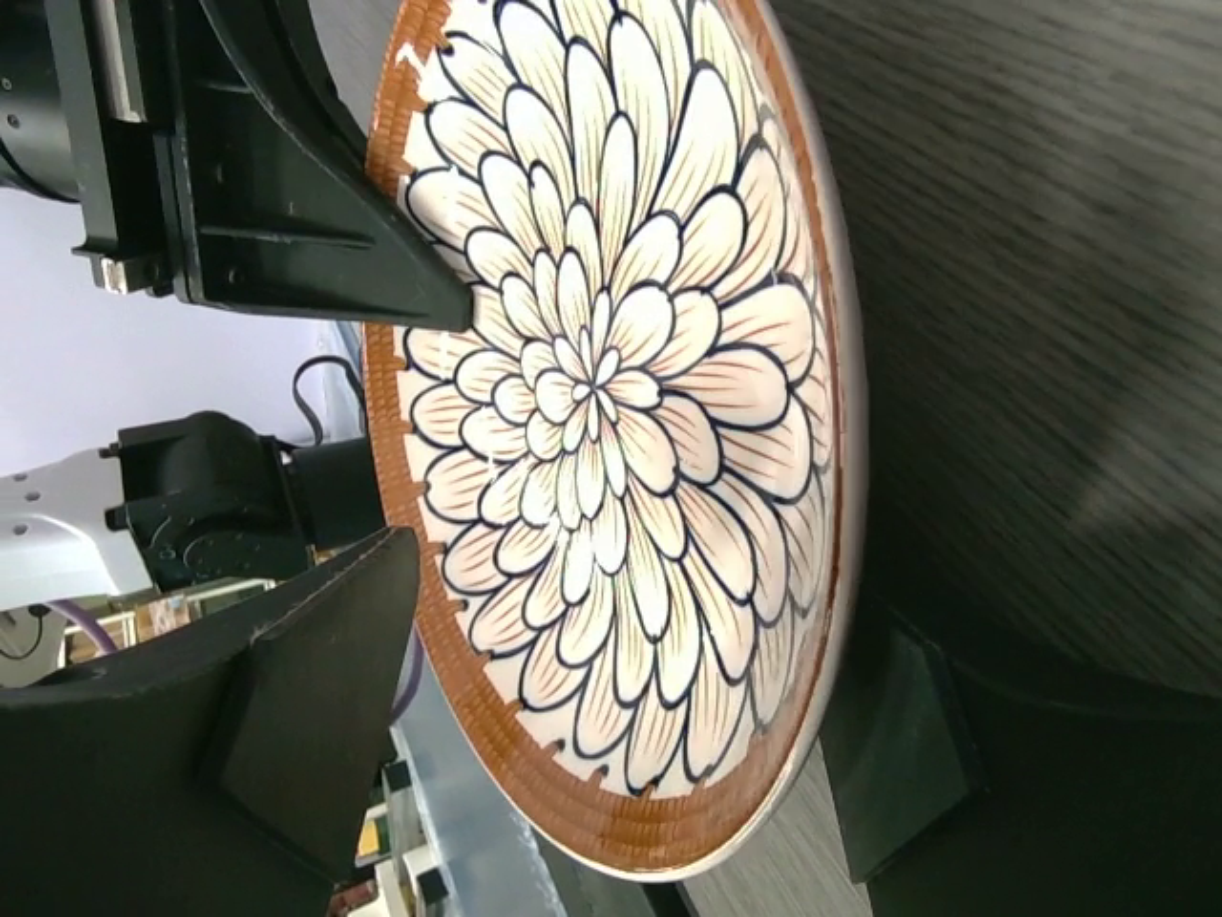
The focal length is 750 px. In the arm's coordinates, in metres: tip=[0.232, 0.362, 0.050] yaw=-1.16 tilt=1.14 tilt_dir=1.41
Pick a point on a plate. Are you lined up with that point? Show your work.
Plate: pixel (625, 463)
Spot straight below the gripper: (701, 522)
Error right in the picture ≈ -0.028 m
Error up in the picture ≈ 0.005 m
Picture right, in the arm's axes = (cos(yaw), sin(yaw)) = (cos(-1.16), sin(-1.16)) = (0.399, -0.917)
Picture up, in the arm's axes = (-sin(yaw), cos(yaw)) = (0.917, 0.399)
Move = error right × picture right + error up × picture up = -0.028 × (0.399, -0.917) + 0.005 × (0.917, 0.399) = (-0.007, 0.028) m
New position = tip + move = (0.232, 0.362) + (-0.007, 0.028) = (0.225, 0.390) m
Length of the move = √((-0.007)² + 0.028²) = 0.029 m
Lined up (within 0.02 m)? 0.029 ≥ 0.02, so no
